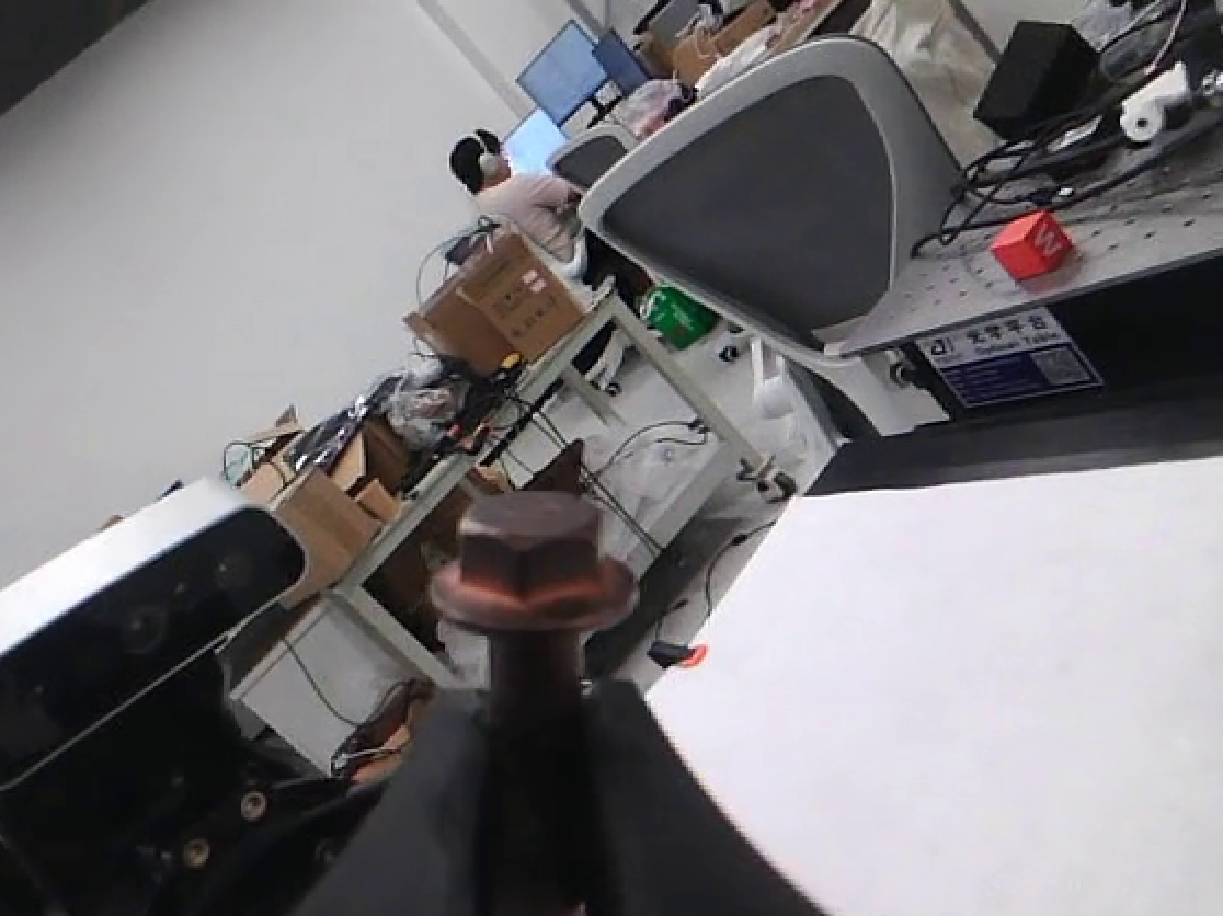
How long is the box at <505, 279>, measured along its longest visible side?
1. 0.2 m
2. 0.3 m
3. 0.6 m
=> 2. 0.3 m
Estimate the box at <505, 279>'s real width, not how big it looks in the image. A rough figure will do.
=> 0.2 m
